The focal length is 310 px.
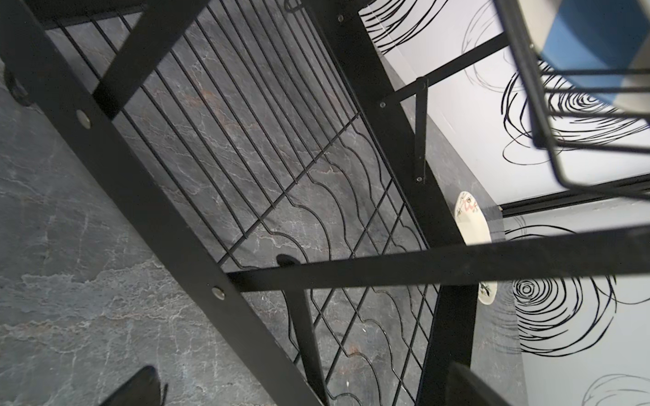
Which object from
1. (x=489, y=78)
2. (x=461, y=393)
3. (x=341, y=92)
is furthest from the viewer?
(x=489, y=78)

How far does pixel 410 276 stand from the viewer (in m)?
0.10

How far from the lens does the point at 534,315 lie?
80.0cm

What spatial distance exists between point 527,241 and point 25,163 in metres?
0.22

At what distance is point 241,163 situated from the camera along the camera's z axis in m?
0.25

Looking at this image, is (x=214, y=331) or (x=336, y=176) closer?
(x=214, y=331)

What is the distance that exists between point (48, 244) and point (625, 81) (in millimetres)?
274

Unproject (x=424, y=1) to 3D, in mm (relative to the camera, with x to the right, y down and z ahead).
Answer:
(154, -296, 496)

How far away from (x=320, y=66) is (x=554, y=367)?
0.82 meters

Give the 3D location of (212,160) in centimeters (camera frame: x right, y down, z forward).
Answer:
(-8.6, -3.0, 22.8)

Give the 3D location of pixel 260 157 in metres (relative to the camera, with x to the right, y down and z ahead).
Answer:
(-0.056, -0.036, 0.258)

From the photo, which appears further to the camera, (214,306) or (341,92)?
(341,92)

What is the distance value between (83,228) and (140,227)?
3.5 cm

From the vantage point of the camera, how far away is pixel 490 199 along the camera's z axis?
0.83 meters

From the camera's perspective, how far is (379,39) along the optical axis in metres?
0.55

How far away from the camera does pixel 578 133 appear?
2.255 feet

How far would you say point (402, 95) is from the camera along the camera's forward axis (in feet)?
1.10

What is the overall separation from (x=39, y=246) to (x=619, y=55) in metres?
0.27

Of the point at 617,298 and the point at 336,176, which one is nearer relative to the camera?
the point at 336,176

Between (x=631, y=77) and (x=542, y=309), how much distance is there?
2.724 feet

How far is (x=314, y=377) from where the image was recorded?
167mm

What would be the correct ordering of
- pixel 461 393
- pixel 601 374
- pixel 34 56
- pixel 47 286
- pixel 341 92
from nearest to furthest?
pixel 461 393 < pixel 34 56 < pixel 47 286 < pixel 341 92 < pixel 601 374

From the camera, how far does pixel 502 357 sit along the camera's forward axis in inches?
24.98
